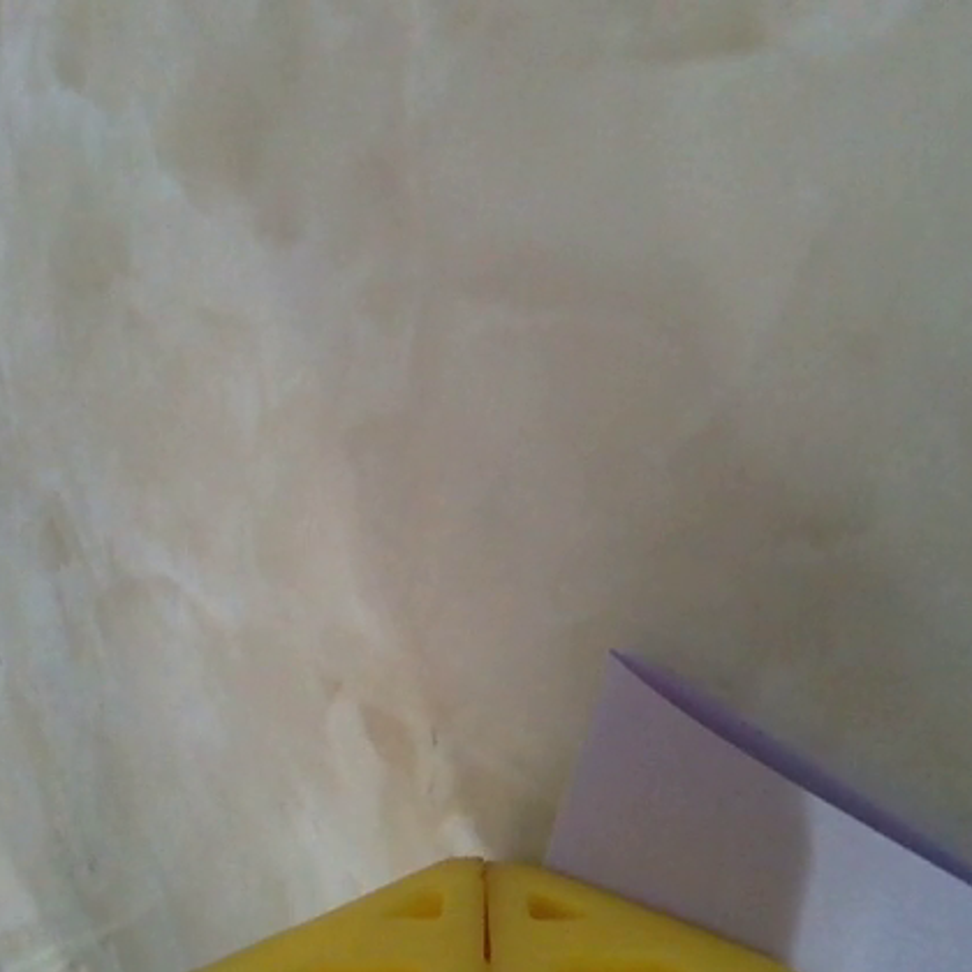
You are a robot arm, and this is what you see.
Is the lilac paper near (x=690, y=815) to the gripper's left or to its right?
Right, judging by the image.
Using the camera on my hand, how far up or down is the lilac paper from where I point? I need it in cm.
Looks like 2.0 centimeters up.
